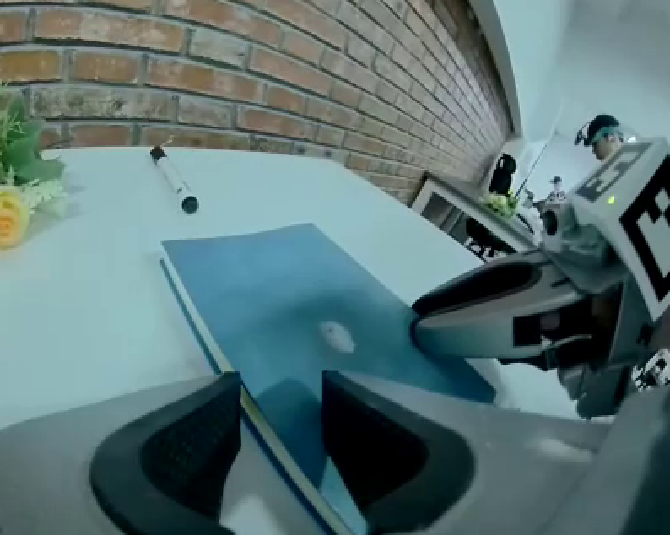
Which one's nearer, the spot at pixel x=49, y=228 or the spot at pixel x=110, y=387? Answer in a sentence.
Measured from the camera, the closer of the spot at pixel x=49, y=228 and the spot at pixel x=110, y=387 is the spot at pixel x=110, y=387.
In this picture, how far from the camera is the spot at pixel x=385, y=331? Answer in a sentence.
The range from the camera to the spot at pixel x=385, y=331 is 0.17 m.
Can you tell me which is farther away, the spot at pixel x=502, y=250 or the spot at pixel x=314, y=248? Answer in a sentence.
Of the spot at pixel x=502, y=250 and the spot at pixel x=314, y=248, the camera is farther from the spot at pixel x=502, y=250.
Can you tell if the spot at pixel x=151, y=282 is more than 0.069 m away from the camera? Yes or no?
yes
